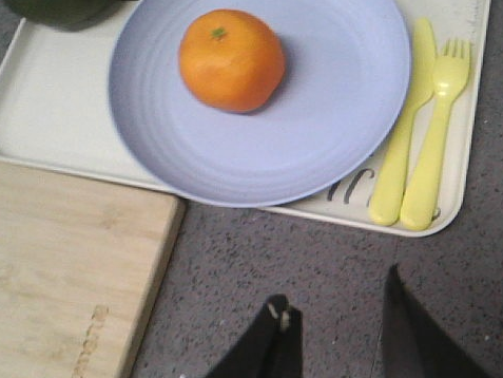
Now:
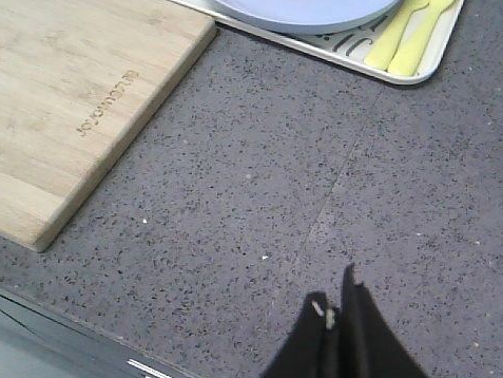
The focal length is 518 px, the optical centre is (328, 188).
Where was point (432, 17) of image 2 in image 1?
[443, 117]
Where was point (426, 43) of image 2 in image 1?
[442, 160]
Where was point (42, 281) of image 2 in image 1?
out of view
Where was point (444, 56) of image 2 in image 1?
[468, 171]
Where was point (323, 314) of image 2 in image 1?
on the gripper
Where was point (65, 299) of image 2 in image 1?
out of view
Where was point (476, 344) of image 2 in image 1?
out of view
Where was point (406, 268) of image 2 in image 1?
out of view
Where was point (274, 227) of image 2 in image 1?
out of view
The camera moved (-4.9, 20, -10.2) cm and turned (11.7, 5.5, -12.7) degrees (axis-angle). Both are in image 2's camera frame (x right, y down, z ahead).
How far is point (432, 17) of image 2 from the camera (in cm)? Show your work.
In image 1: (443, 117)
Lens distortion: small
Corrected for the turn = (443, 117) rotated by (-11.7, -5.5, 12.7) degrees = (393, 244)
Shift in y = 244 − 17 = 227 px
Pixels from centre = 244 − 188 = 56 px
Depth = (focal length × move down − pixels from centre × move ahead) / shift = (518 × 20 − 56 × (-10.2)) / 227 = (10360 − (-571.2)) / 227 = 10931.2 / 227 = 48.2 cm
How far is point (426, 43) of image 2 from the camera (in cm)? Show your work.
In image 1: (442, 160)
Lens distortion: small
Corrected for the turn = (442, 160) rotated by (-11.7, -5.5, 12.7) degrees = (384, 286)
Shift in y = 286 − 43 = 243 px
Pixels from centre = 286 − 188 = 98 px
Depth = (focal length × move down − pixels from centre × move ahead) / shift = (518 × 20 − 98 × (-10.2)) / 243 = (10360 − (-999.6)) / 243 = 11359.6 / 243 = 46.7 cm
